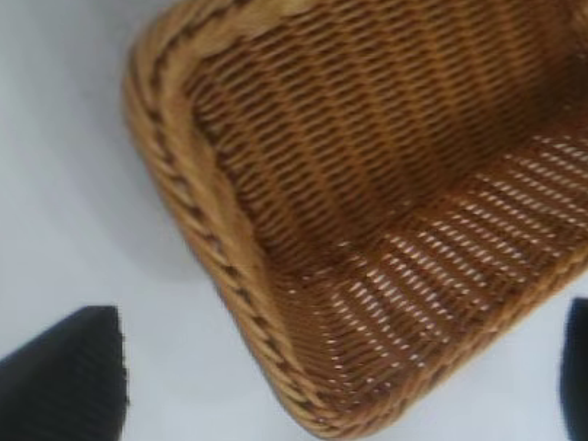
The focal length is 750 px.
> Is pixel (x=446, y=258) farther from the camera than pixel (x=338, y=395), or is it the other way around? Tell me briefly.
In this photo, of pixel (x=446, y=258) and pixel (x=338, y=395), the more distant one is pixel (x=446, y=258).
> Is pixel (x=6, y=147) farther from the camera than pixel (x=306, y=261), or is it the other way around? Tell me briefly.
In this photo, of pixel (x=6, y=147) and pixel (x=306, y=261), the more distant one is pixel (x=306, y=261).
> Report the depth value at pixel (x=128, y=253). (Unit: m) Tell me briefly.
Pixel (x=128, y=253) has a depth from the camera of 0.346 meters.
